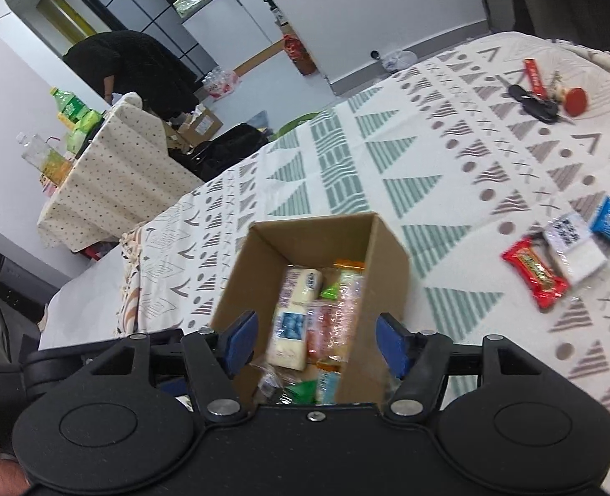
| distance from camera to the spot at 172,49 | 248.1 cm |
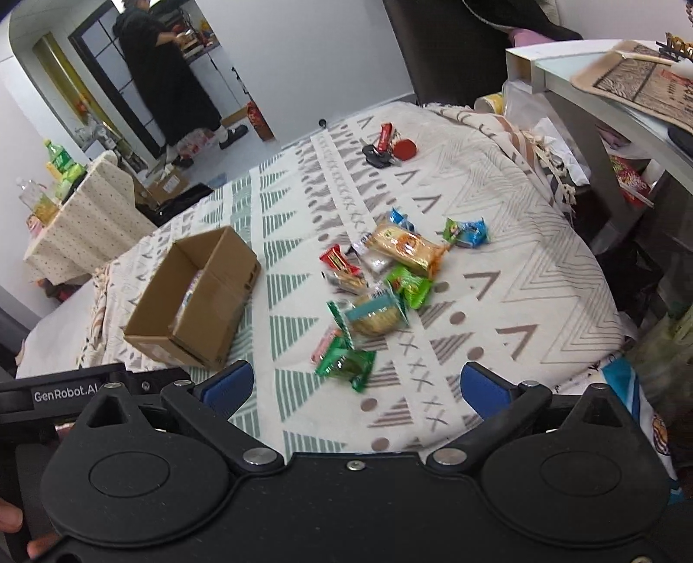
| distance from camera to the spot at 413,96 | 156.2 cm |
